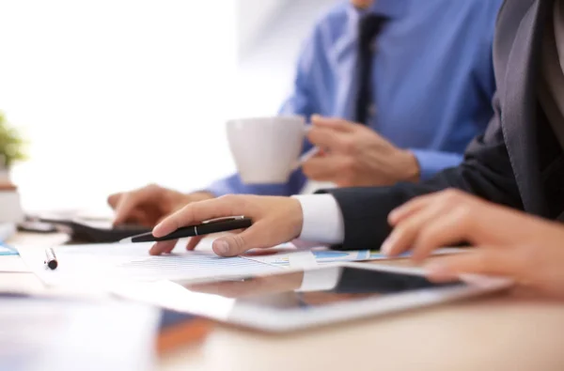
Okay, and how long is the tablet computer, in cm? ~25.3 centimetres
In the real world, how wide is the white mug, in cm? ~8.7 centimetres
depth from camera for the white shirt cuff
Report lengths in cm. ~83.7 centimetres
